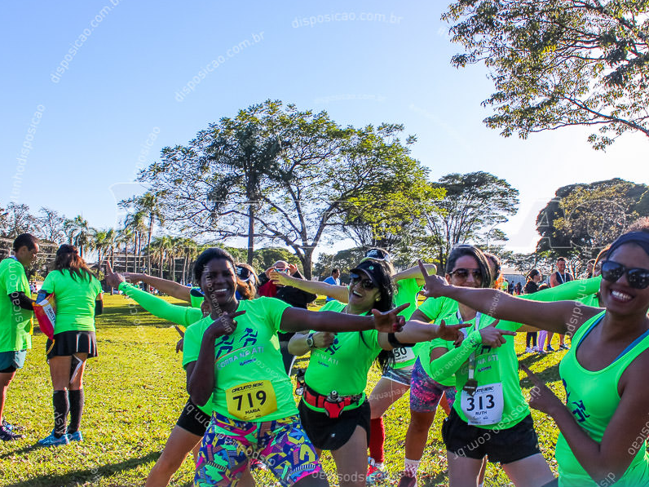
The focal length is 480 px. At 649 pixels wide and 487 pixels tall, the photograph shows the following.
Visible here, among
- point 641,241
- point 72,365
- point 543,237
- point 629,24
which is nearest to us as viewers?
point 641,241

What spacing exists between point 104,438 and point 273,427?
398 centimetres

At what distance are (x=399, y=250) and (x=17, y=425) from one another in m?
34.9

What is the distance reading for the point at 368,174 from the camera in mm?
28471

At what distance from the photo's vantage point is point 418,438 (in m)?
4.28

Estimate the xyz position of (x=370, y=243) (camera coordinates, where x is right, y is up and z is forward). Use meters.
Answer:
(3.51, -0.01, 36.35)

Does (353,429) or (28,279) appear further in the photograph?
(28,279)

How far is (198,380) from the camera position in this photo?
276cm

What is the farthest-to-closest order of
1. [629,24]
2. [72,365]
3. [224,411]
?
[629,24], [72,365], [224,411]

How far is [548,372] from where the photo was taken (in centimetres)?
888

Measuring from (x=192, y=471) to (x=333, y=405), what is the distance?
2.41 meters

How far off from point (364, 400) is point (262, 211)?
1026 inches

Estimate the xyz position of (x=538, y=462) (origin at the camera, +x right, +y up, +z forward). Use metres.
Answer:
(1.28, -1.31, 2.80)

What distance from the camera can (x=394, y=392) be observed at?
4.91 metres

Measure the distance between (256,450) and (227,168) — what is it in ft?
86.7

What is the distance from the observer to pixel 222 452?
106 inches

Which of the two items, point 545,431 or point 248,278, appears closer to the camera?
point 248,278

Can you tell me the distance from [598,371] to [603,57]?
41.0ft

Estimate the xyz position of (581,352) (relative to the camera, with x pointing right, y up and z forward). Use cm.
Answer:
(117, -50, 212)

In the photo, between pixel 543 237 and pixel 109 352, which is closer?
pixel 109 352

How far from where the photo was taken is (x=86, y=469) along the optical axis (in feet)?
16.0

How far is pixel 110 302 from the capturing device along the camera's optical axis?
40579 millimetres

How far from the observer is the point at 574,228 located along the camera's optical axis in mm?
46774
